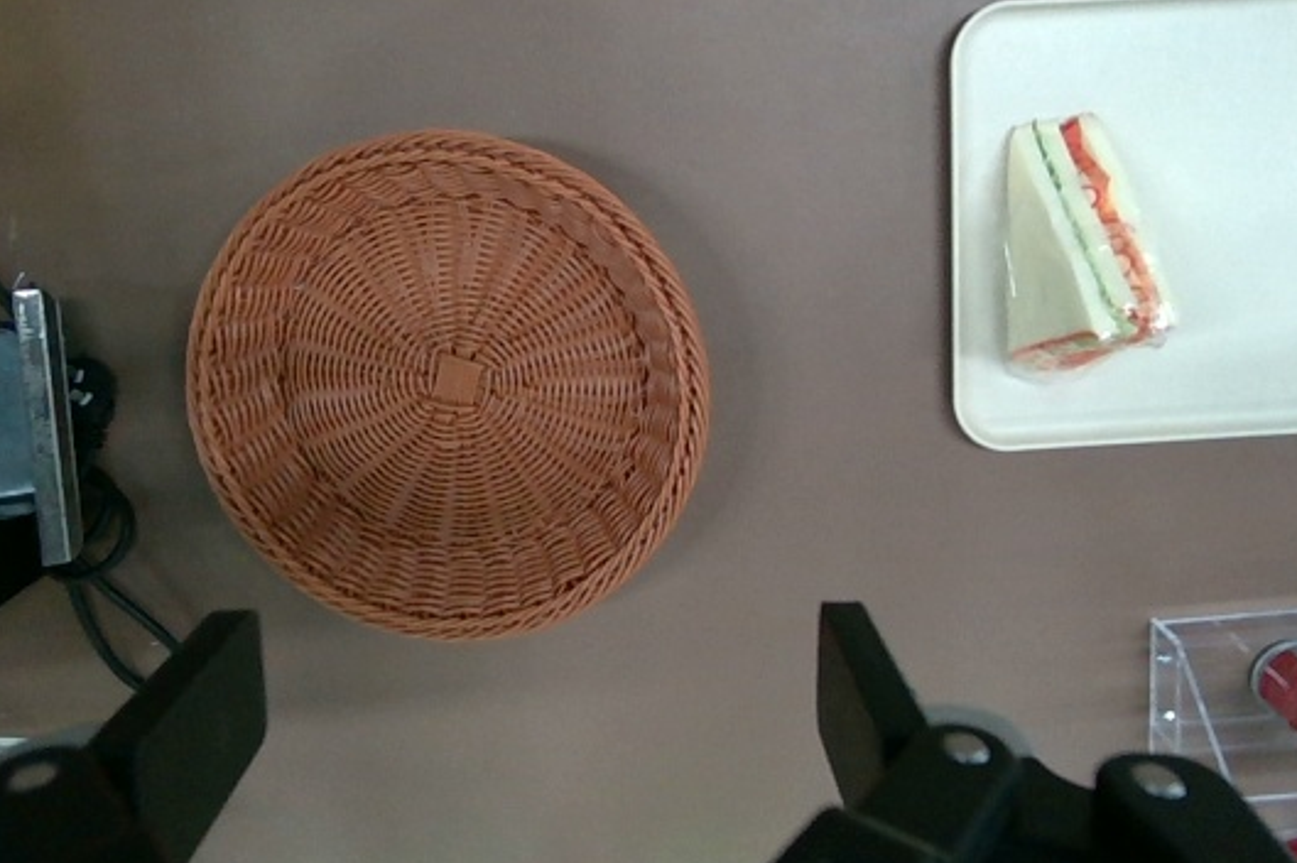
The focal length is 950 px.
Which side of the photo is the sandwich not on, left or right?
Left

With col = int(2 * x / width), which index would the sandwich get, column 1 or column 0?
Column 1

